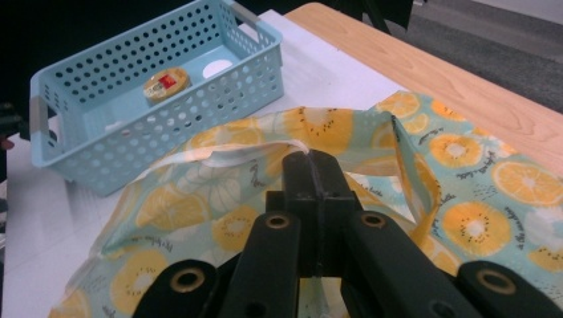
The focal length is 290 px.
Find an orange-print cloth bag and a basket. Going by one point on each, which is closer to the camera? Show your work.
Orange-print cloth bag: pixel (472, 199), depth ≈ 25.6 cm
Basket: pixel (108, 133), depth ≈ 28.8 cm
Compare the depths: 25.6 < 28.8
Closer to the camera: orange-print cloth bag
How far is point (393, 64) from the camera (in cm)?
42.2
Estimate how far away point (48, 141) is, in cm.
31.3
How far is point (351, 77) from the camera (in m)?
0.39
